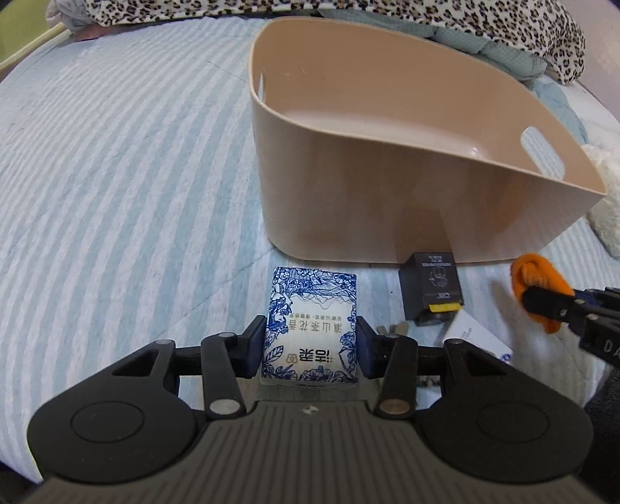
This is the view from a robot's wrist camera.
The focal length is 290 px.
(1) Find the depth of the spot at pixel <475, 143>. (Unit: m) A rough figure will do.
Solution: Approximately 0.31 meters.
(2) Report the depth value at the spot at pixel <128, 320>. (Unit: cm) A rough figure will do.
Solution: Approximately 16 centimeters.
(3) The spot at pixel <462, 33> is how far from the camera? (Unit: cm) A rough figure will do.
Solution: Approximately 49 centimeters.
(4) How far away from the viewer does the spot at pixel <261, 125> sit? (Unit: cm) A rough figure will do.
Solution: Approximately 11 centimeters.
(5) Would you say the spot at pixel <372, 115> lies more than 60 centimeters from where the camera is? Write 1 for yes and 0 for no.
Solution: 0
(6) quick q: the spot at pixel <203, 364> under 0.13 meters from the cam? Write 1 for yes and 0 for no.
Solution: 1
